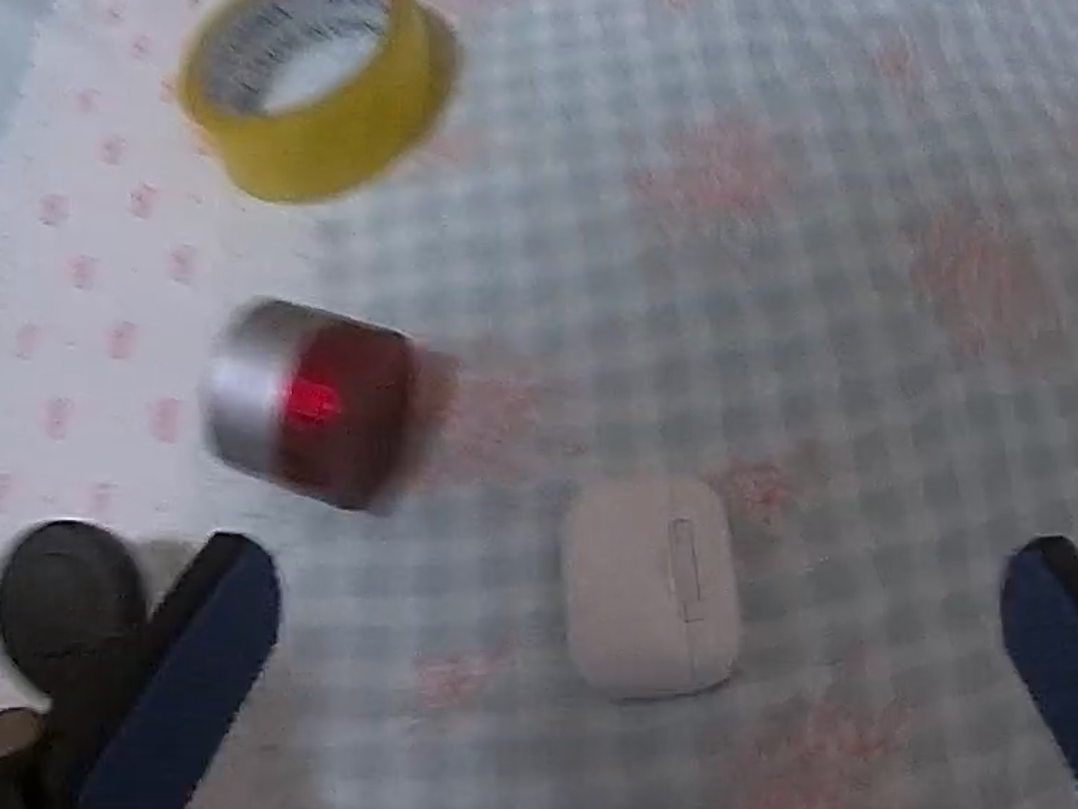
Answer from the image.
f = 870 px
Identify whichever of the white earbud case and the table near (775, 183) lies farther from the camera.
the table
will need to grip the white earbud case, how wide is it
Give it in mm. Roughly is fine.
approx. 45 millimetres
